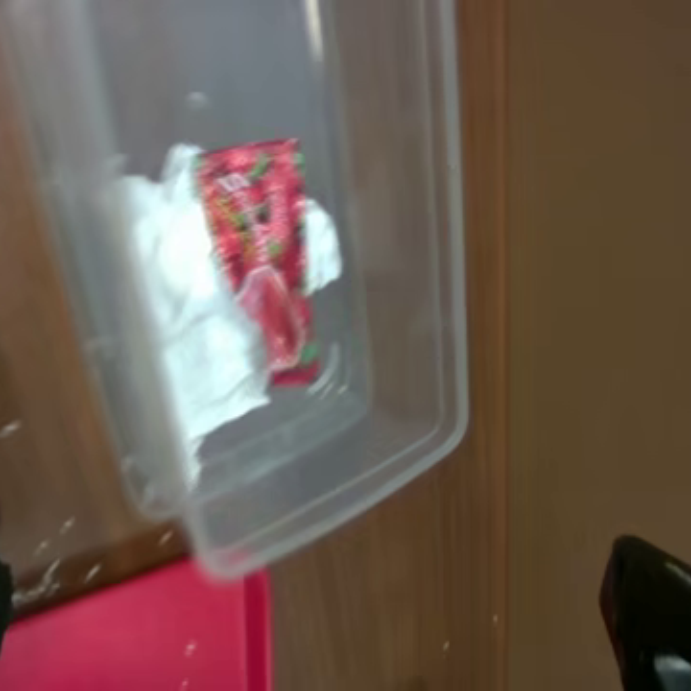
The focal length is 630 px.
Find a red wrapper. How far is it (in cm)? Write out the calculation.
Position in the image: (248, 175)
Endpoints: (244, 144), (277, 384)
Span in pixels = sqrt((277 - 244)^2 + (384 - 144)^2) = 242 px
True span ≈ 13.5 cm
Distance = focal length * true span / span in pixels = 630 * 13.5 / 242 = 35.1 cm
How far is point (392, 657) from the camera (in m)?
0.569
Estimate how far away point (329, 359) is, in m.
0.433
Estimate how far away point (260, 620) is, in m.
0.440
